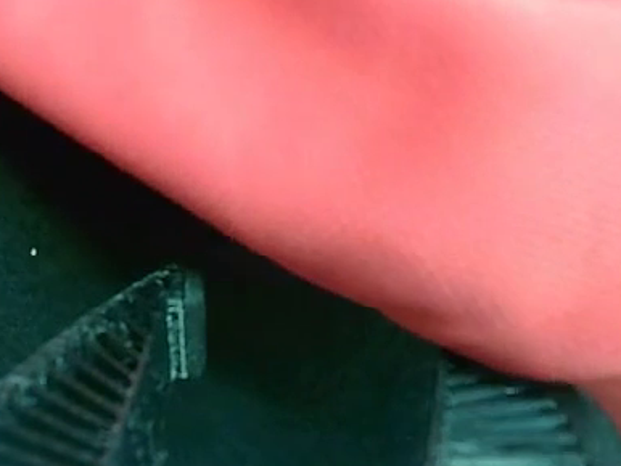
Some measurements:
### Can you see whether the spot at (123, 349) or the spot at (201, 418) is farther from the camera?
The spot at (201, 418)

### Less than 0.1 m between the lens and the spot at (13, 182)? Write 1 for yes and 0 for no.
0

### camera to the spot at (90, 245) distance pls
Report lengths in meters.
0.137 m

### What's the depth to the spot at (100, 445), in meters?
0.090 m

